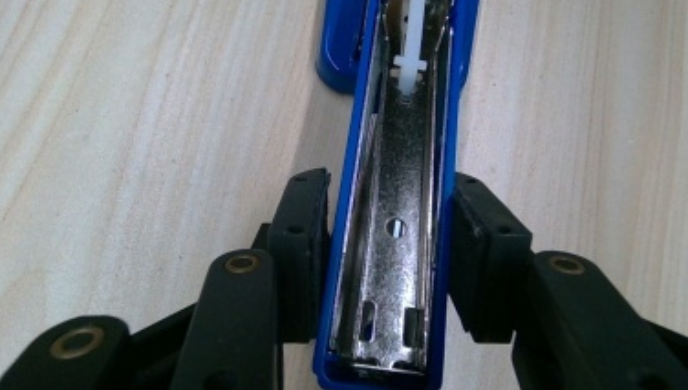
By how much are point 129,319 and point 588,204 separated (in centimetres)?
14.9

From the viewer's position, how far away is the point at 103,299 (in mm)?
113

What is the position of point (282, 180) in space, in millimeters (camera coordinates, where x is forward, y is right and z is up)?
(124, -19, 5)

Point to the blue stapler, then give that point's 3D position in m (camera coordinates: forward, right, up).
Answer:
(397, 211), at (0.087, 0.012, -0.004)

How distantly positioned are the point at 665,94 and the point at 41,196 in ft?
0.704

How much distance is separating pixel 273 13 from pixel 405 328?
4.39 inches

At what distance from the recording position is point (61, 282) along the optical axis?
0.113 meters

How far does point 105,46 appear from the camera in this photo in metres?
0.129

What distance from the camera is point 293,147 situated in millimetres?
127

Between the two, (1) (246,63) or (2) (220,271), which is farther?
(1) (246,63)

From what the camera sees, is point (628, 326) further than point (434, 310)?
No

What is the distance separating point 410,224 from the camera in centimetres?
8.6

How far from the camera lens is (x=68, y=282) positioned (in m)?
0.113

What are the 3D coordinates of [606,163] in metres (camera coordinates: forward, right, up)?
(0.137, 0.093, 0.011)

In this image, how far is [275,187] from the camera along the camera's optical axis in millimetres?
124

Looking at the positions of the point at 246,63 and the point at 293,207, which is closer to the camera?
the point at 293,207

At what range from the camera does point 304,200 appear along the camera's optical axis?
0.087m

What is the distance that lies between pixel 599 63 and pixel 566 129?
0.032 metres
